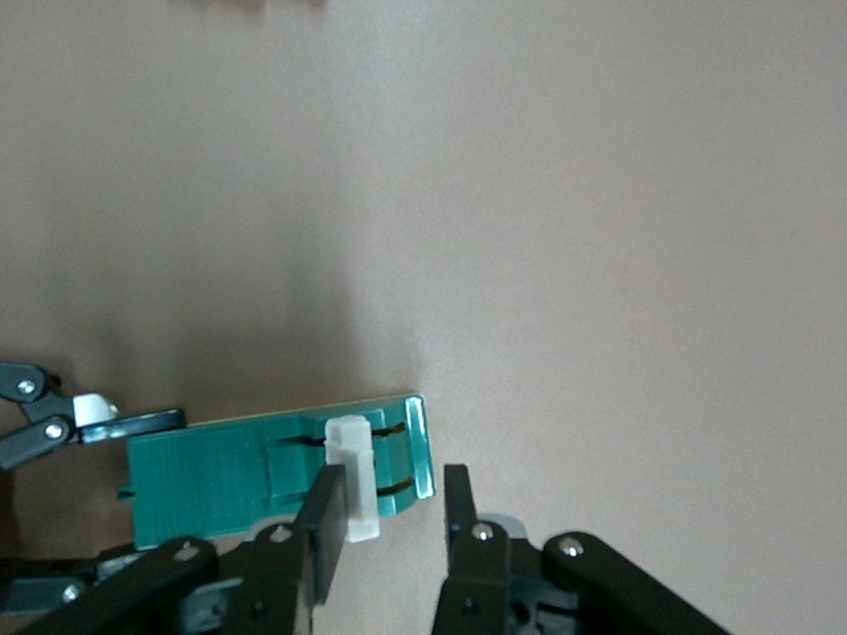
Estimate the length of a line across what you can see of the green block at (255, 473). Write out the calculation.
True size ≈ 12.3 cm
Edge pixels: (119, 492), (428, 451)
Size in pixels = √((428 − 119)² + (492 − 451)²) = 312 px
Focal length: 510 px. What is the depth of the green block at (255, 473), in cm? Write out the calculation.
Distance = focal length × true size / size in pixels = 510 × 12.3 / 312 = 20.1 cm
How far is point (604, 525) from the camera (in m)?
0.251
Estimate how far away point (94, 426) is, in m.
0.192
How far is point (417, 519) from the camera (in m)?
0.237
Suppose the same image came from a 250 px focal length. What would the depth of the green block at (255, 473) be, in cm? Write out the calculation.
Distance = focal length × true size / size in pixels = 250 × 12.3 / 312 = 9.9 cm
